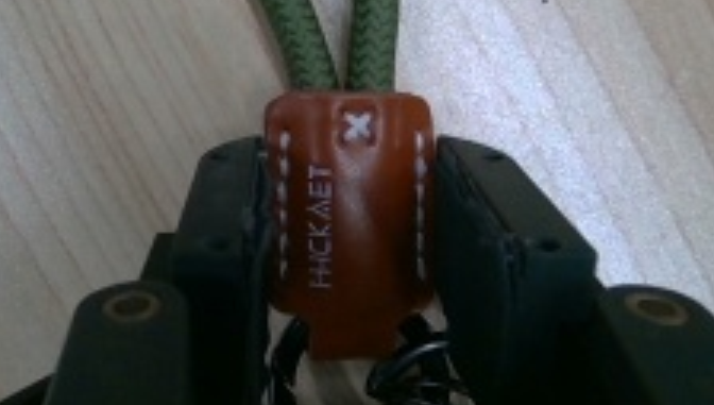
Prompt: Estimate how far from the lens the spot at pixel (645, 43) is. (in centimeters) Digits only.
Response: 11.2

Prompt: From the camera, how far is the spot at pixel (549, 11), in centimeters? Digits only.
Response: 11.0

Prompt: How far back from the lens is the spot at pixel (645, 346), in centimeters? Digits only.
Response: 6.7

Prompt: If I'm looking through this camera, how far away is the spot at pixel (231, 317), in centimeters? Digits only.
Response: 7.2

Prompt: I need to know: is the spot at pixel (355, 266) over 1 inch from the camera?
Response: yes

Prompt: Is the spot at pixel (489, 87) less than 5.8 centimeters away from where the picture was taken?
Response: no

